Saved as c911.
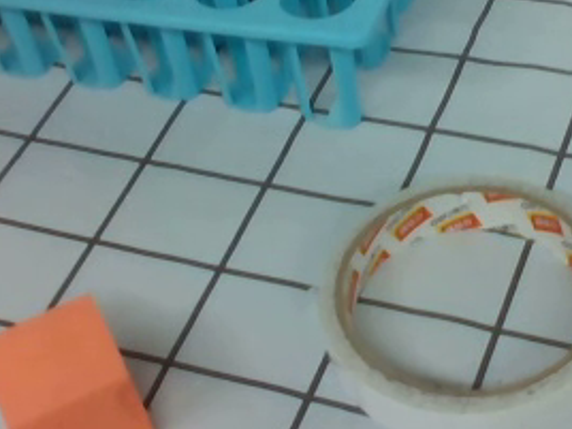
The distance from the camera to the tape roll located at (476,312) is 0.409 meters.
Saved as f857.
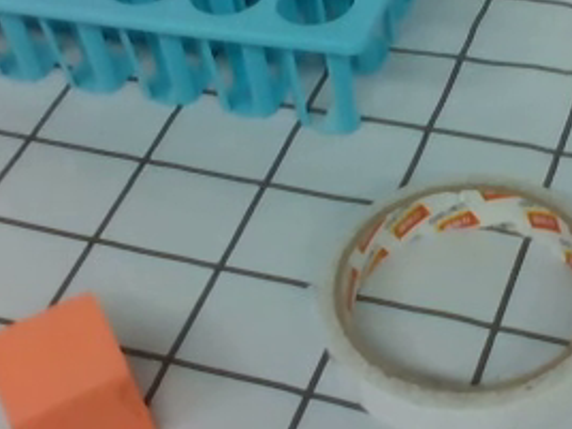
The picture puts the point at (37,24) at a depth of 0.515 meters.
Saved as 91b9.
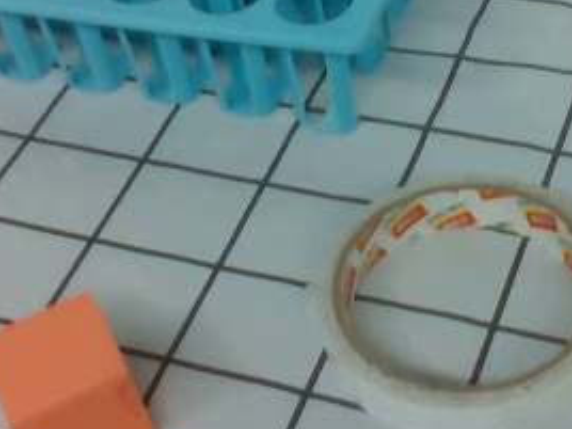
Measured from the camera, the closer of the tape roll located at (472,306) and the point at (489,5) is the tape roll located at (472,306).
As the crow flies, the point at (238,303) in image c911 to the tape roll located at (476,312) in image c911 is 0.079 meters.
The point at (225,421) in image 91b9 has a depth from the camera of 0.398 meters.
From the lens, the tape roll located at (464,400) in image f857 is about 0.371 meters away.
